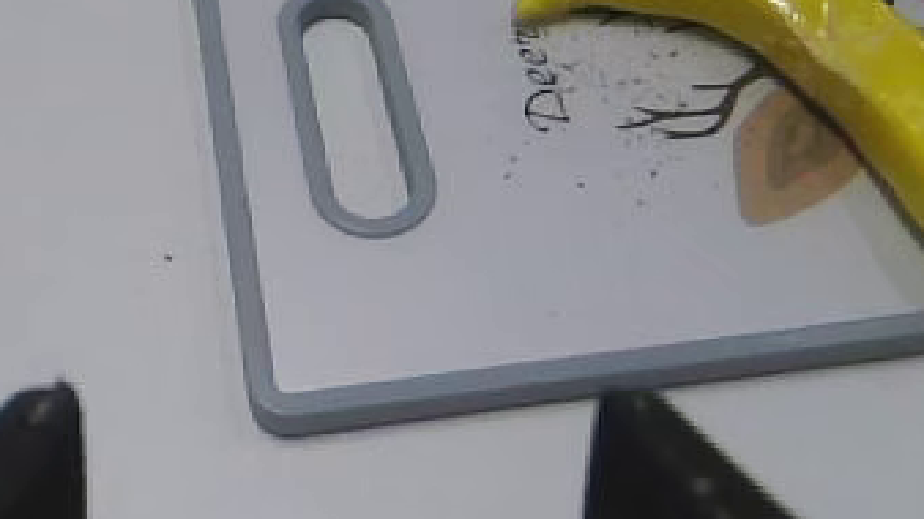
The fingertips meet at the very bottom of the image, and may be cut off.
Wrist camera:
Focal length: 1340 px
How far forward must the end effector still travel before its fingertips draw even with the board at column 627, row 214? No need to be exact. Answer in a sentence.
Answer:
To be level with the board at column 627, row 214, the gripper must still advance 0.28 metres.
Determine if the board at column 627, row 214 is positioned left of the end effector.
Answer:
Nope.
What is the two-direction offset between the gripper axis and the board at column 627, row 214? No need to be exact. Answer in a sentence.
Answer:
To center the board at column 627, row 214 on the tool axis, the gripper moves 0.09 metres to the right and 0.10 metres down.
